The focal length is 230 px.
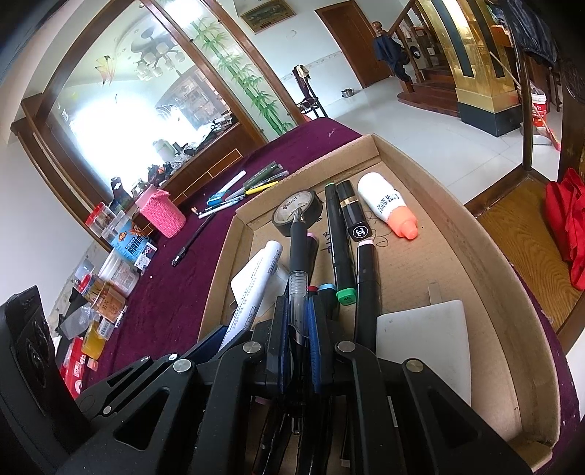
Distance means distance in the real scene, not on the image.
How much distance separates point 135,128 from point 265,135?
90.6 cm

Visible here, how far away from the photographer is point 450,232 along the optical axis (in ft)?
0.410

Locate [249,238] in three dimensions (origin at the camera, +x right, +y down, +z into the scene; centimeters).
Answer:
(-5.9, -1.2, 29.6)

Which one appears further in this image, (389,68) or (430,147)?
(389,68)

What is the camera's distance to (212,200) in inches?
19.43

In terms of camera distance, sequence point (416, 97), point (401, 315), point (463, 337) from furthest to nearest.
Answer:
1. point (416, 97)
2. point (401, 315)
3. point (463, 337)

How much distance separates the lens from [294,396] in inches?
3.48

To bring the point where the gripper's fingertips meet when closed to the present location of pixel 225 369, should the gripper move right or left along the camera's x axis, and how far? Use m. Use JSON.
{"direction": "left", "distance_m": 0.025}

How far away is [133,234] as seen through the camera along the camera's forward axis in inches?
20.51

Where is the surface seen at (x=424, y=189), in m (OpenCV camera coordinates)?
(0.100, -0.044, 0.147)

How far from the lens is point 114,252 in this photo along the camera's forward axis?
476 mm

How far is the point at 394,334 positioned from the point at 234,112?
125.2cm

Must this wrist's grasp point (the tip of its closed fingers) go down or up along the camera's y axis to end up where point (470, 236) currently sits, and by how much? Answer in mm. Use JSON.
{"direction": "up", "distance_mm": 43}

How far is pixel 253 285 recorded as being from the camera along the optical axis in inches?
6.27

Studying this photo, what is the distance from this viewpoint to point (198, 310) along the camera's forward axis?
0.264 m

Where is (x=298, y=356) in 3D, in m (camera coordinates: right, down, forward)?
(0.002, 0.053, 0.100)

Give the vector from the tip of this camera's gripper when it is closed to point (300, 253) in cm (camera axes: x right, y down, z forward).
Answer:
(0.3, -3.3, 1.1)

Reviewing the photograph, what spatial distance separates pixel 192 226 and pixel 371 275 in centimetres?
47.2

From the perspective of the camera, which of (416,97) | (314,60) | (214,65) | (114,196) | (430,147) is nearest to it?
(214,65)

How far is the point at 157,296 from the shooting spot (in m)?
0.364

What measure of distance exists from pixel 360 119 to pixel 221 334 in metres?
3.092

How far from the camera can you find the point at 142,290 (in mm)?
434

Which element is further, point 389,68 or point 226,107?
point 389,68

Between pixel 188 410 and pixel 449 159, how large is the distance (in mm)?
1764

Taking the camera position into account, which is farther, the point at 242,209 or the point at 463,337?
the point at 242,209

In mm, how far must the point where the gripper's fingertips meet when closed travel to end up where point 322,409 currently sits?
60

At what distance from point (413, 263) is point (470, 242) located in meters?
0.047
